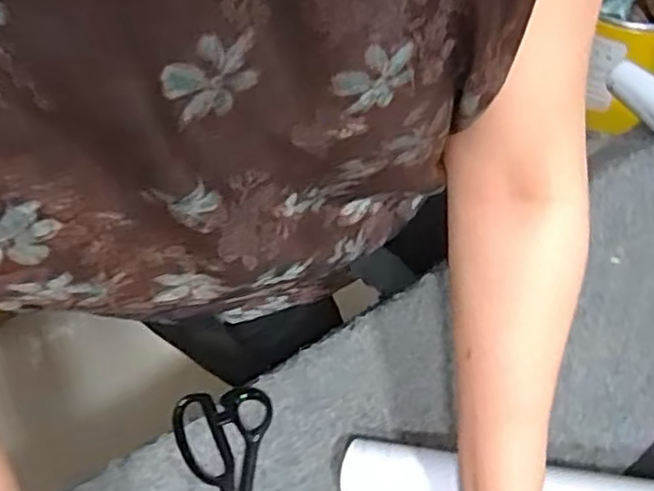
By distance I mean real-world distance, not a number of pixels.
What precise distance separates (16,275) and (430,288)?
442 mm

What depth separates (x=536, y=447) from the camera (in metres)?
0.39

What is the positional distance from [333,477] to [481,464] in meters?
0.21

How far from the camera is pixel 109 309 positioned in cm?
33.3

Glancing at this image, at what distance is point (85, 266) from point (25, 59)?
10.8 cm

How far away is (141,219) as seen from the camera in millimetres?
286

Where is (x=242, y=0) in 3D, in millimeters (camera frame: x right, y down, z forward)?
(-25, -79, 225)

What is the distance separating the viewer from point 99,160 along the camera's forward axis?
0.836 feet

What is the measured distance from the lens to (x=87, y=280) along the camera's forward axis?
302 millimetres

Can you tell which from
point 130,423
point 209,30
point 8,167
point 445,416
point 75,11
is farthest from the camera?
point 130,423

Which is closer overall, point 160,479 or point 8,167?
point 8,167

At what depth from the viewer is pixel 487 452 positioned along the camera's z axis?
1.294 ft

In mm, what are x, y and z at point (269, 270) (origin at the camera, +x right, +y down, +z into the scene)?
(-26, 13, 336)

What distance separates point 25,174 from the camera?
25.6 cm

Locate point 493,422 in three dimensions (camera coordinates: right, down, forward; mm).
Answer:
(102, 108, 389)

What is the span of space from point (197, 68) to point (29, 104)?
0.05 m

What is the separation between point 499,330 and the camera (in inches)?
14.91

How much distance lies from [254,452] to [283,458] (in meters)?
0.03

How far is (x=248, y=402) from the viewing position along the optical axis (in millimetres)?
619

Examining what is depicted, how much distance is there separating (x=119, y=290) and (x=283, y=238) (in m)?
0.08

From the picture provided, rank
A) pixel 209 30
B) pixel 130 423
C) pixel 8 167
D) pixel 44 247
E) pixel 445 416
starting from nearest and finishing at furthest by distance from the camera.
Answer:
pixel 209 30
pixel 8 167
pixel 44 247
pixel 445 416
pixel 130 423

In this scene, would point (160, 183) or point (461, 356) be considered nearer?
point (160, 183)

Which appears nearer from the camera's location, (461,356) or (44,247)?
(44,247)
